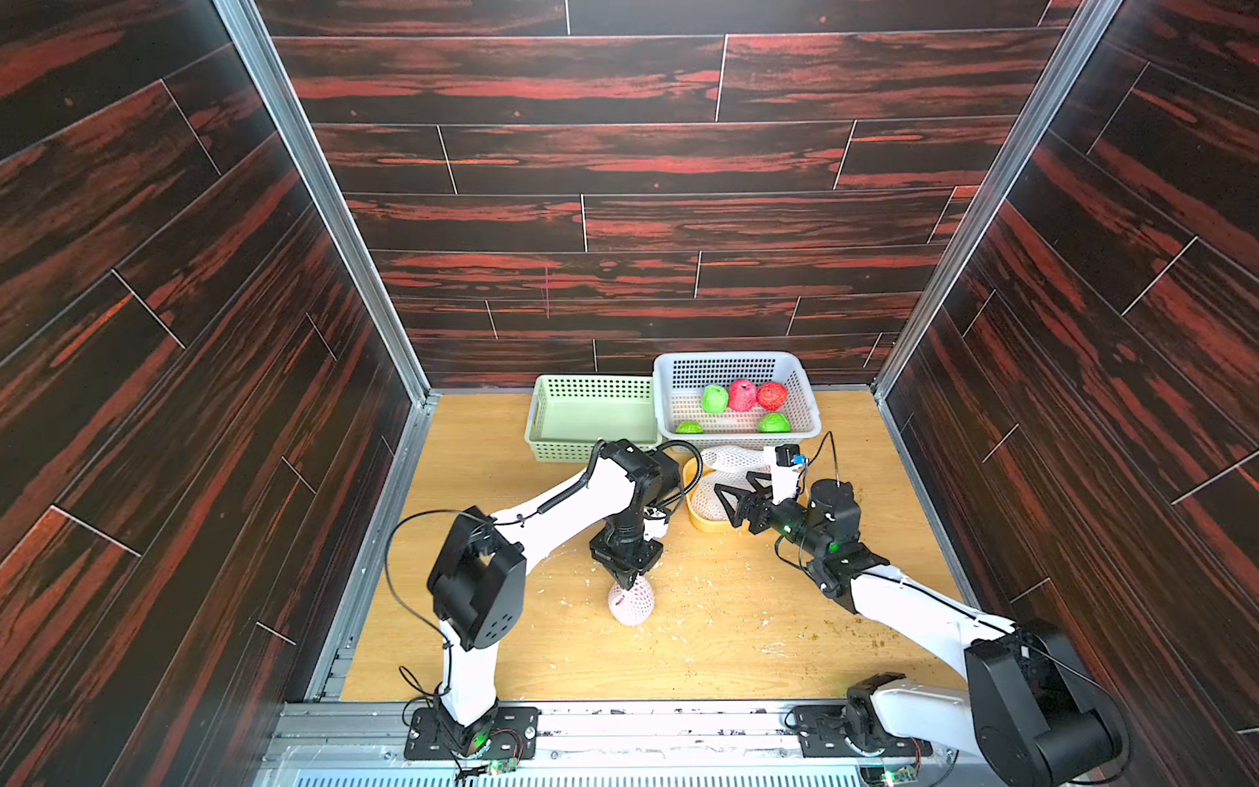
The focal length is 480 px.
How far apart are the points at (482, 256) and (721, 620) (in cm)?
83.5
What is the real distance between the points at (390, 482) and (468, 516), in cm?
72.5
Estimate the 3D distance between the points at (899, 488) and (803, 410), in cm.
26.1
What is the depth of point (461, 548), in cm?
49.5
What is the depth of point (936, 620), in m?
0.507
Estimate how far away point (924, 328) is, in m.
1.084
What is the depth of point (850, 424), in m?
1.161
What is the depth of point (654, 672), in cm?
81.3
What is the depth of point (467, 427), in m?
1.175
